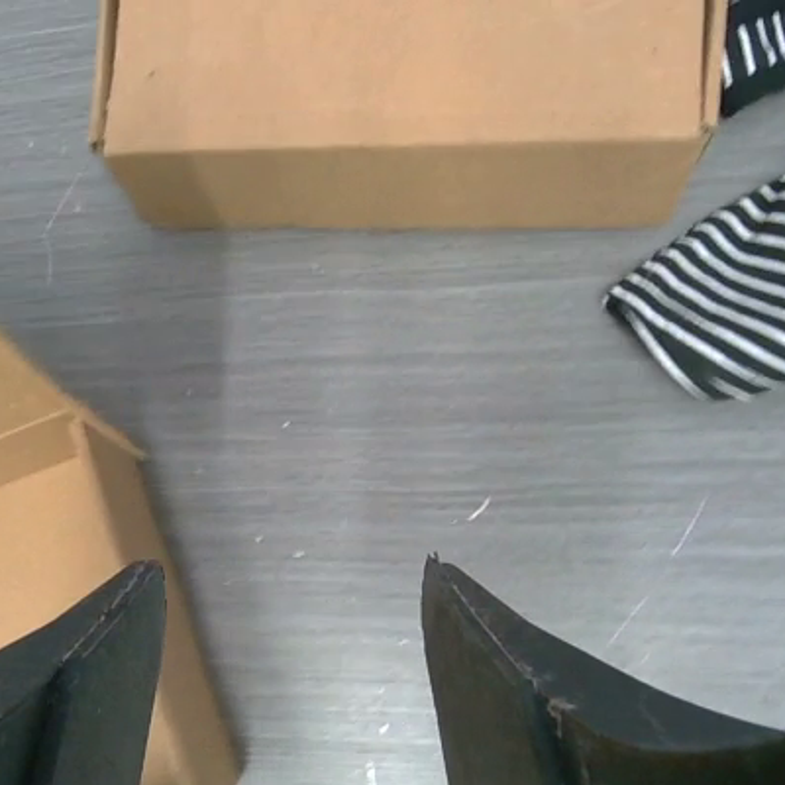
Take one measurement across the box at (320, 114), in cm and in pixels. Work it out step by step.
Actual span ~ 26.4 cm
Edge pixels: (93, 114), (717, 114)
Span in the image = 717 - 93 = 624 px
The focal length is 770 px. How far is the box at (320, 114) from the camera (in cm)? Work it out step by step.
Depth = focal length * actual span / span in the image = 770 * 26.4 / 624 = 32.6 cm
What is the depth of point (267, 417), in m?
0.386
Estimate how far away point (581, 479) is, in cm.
35.7
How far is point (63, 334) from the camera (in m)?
0.411
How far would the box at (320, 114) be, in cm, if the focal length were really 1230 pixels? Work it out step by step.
Depth = focal length * actual span / span in the image = 1230 * 26.4 / 624 = 52.0 cm
